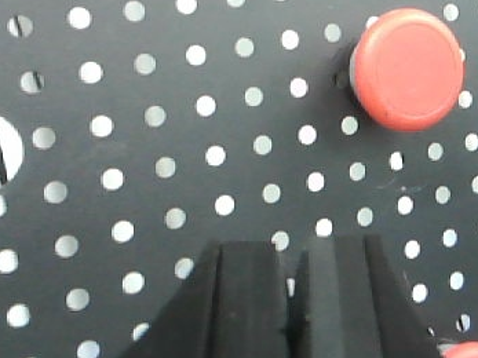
To keep a napkin apart from the red button at <405, 69>, which side of the photo, left or right, should it be placed on? Format: JSON
=> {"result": "left"}
Does dragging the red button at <405, 69> rightward take it away from the middle of the image? Format: JSON
=> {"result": "yes"}
